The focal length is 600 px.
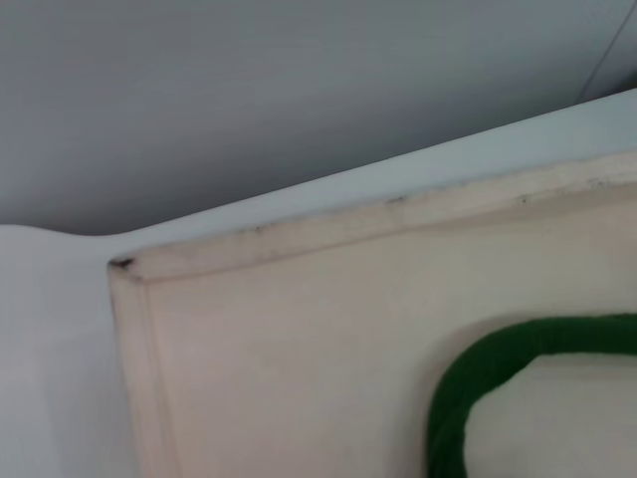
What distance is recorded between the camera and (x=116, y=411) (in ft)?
0.802

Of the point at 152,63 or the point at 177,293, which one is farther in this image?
the point at 152,63

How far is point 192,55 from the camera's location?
0.253m

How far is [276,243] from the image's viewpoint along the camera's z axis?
212 mm

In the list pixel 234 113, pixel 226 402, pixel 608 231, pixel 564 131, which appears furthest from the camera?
pixel 564 131

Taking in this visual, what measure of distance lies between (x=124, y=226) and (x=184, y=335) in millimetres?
144

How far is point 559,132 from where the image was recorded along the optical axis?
34.2 centimetres

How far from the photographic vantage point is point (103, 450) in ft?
0.777

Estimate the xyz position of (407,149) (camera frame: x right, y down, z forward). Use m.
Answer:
(0.059, -0.057, 0.377)

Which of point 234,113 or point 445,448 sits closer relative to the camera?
point 445,448

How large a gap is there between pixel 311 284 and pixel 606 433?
12.3 centimetres

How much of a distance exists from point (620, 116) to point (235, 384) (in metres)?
0.278

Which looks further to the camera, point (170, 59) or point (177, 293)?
point (170, 59)

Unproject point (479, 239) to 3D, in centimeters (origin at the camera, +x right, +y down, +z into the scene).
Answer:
(6.2, -0.1, 22.6)

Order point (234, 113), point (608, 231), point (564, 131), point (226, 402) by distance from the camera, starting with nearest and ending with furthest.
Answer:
1. point (226, 402)
2. point (608, 231)
3. point (234, 113)
4. point (564, 131)

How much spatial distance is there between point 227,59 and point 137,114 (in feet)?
0.153

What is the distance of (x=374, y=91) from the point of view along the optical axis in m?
0.317

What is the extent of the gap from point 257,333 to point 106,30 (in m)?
0.126

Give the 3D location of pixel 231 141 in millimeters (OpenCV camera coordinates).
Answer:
(-41, -51, 307)

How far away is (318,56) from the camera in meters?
0.280

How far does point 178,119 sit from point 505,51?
0.586 feet

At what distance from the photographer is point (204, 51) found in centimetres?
25.3

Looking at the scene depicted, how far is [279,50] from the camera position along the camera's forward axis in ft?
0.879
